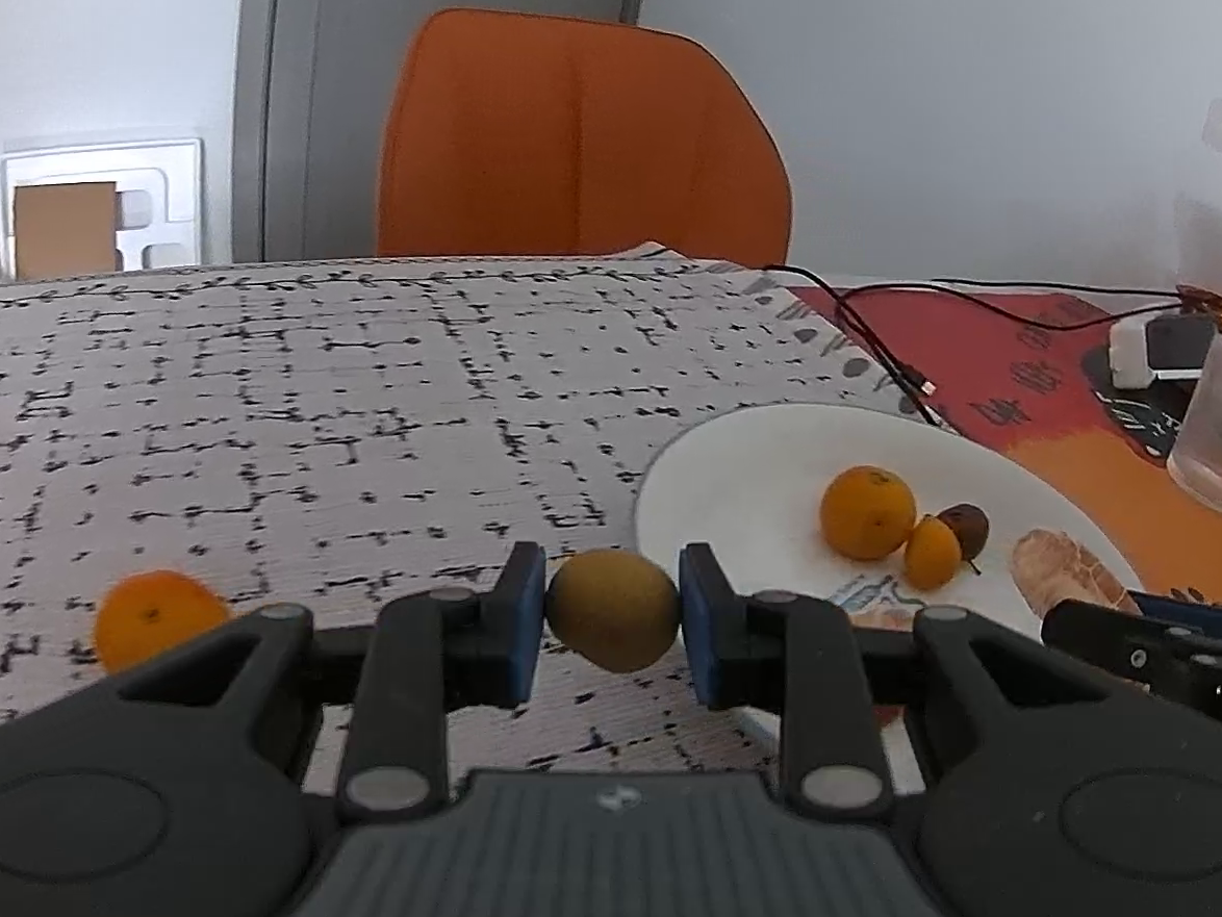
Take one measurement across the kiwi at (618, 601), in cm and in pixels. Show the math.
True size: about 2.0 cm
Endpoints: (584, 655), (645, 559)
Size in pixels = sqrt((645 - 584)^2 + (655 - 559)^2) = 114 px
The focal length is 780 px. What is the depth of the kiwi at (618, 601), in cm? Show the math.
Depth = focal length * true size / size in pixels = 780 * 2.0 / 114 = 13.7 cm
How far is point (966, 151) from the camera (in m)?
0.934
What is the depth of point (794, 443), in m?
0.316
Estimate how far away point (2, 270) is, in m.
1.235
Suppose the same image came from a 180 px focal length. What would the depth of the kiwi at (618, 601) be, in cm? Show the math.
Depth = focal length * true size / size in pixels = 180 * 2.0 / 114 = 3.2 cm
